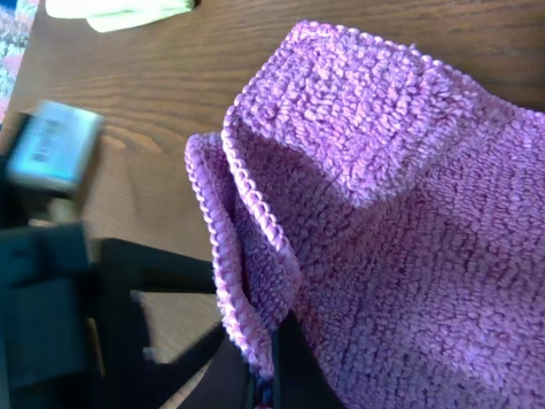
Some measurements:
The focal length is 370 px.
The camera sees the point at (117, 167) at a depth of 0.355 m.
The camera sees the point at (512, 56) at a depth of 0.162 m.
The camera sees the point at (367, 379) at a depth of 0.134 m.
